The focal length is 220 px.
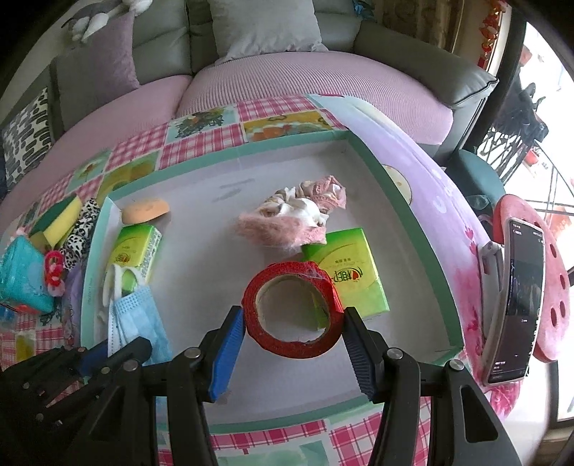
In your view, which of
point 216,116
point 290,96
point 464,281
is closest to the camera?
point 464,281

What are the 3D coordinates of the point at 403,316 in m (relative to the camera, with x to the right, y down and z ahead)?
(0.085, 0.048, 0.146)

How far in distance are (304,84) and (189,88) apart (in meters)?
0.348

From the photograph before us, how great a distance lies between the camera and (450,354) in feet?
0.365

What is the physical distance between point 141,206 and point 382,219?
22.1 cm

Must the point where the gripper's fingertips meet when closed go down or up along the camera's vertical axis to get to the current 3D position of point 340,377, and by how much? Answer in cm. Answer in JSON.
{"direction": "down", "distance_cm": 4.8}

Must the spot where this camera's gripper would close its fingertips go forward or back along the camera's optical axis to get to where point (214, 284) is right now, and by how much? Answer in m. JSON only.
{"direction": "forward", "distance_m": 0.036}

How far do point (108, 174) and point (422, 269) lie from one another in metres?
0.434

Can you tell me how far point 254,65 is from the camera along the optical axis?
449mm

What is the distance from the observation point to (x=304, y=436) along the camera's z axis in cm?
11.5

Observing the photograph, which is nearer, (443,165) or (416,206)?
(416,206)

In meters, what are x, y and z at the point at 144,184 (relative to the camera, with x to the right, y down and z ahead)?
(-0.163, -0.076, 0.197)

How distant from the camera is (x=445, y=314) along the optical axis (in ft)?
0.424

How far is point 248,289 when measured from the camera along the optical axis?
121mm

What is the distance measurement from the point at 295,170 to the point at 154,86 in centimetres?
73.5

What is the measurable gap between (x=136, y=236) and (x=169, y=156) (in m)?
0.156

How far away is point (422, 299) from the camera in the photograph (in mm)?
146

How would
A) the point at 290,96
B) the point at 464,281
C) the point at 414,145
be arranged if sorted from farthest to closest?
the point at 290,96 > the point at 414,145 > the point at 464,281

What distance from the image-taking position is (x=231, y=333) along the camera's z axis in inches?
3.70

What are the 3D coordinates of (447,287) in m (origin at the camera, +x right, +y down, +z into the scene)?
(0.112, 0.024, 0.128)

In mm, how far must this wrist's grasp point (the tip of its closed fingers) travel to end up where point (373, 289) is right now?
54

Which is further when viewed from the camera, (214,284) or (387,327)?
(214,284)

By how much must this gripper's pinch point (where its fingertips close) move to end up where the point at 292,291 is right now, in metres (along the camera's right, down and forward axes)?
(0.000, -0.010, 0.025)

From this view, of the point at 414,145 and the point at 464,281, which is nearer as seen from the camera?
the point at 464,281

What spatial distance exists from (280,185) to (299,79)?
38.1cm

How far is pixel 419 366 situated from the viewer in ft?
0.211

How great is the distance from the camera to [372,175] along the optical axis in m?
0.195
